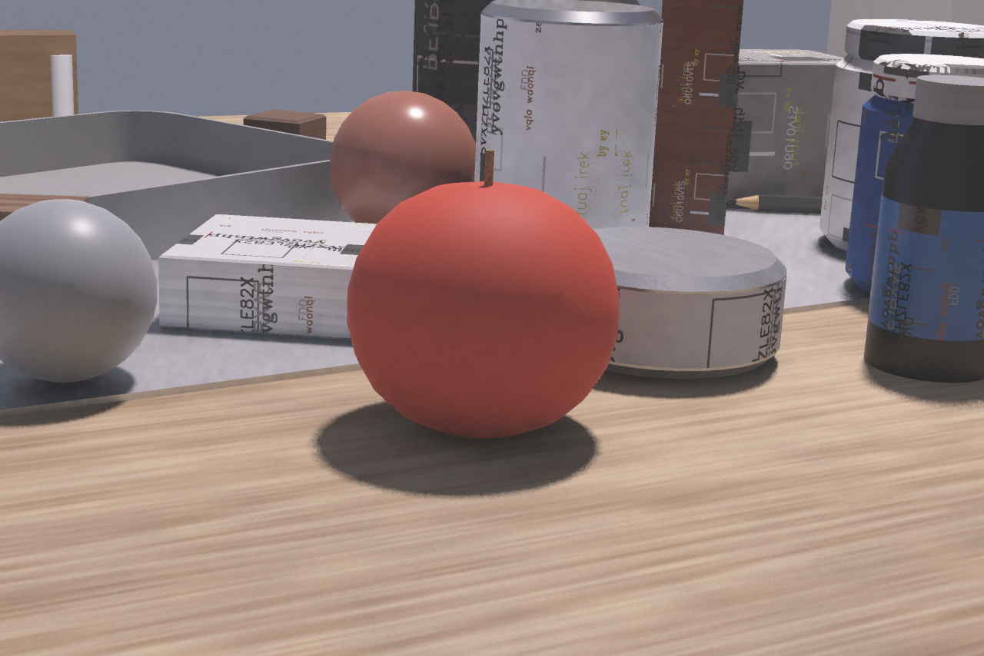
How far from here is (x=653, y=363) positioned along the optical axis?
0.510m

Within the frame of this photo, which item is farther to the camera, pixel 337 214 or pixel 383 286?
pixel 337 214

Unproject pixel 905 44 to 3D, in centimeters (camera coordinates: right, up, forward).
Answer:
(18.0, 12.4, 67.5)

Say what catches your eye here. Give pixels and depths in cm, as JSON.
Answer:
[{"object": "can", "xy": [572, 103], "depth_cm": 60.5}, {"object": "box", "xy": [261, 276], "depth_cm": 54.0}]

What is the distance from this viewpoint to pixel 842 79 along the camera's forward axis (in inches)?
27.62

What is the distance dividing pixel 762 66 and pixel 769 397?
0.327 m

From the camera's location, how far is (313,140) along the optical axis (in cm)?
77.5

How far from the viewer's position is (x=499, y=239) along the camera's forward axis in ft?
1.388

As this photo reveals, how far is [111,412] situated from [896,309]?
264mm

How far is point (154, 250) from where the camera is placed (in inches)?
25.34

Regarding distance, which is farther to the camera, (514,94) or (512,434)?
(514,94)

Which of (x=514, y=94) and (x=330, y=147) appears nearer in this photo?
(x=514, y=94)

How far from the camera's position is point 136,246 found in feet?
1.556

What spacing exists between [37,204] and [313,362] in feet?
0.338

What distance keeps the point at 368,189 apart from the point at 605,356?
24.6cm

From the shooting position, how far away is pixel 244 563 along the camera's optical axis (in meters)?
0.367

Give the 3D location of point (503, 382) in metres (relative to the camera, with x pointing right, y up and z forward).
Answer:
(0.003, -0.015, 0.424)

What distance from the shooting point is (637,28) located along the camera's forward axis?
0.606 metres
